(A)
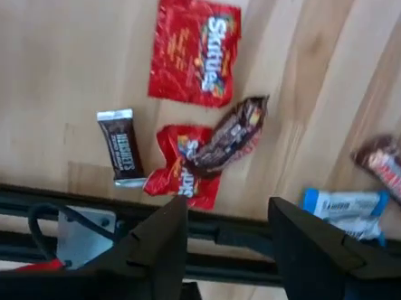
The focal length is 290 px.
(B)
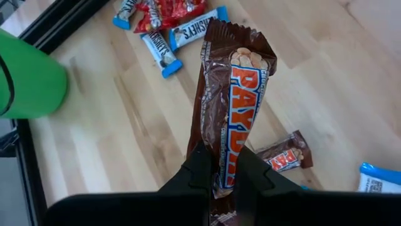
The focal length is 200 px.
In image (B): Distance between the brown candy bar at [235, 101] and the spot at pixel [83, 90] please roughly 36.3 cm
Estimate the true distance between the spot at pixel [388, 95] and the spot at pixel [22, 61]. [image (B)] My estimate is 46.9 cm.
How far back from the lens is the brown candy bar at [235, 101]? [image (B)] It's 8.4 cm away.
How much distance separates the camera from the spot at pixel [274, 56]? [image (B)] Estimated at 9.5 cm.
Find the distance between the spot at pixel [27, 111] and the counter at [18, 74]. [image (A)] I'd say 3.1 cm.
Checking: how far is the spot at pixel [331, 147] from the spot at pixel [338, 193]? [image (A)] Close to 5.0 cm.
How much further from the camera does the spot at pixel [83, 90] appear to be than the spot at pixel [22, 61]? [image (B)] 7.0 cm more distance.
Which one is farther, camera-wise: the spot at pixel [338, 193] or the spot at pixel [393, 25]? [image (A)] Farther: the spot at pixel [338, 193]
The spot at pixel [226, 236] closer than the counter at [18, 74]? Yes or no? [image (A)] No.
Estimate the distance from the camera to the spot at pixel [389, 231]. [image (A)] The depth is 34.0 cm.
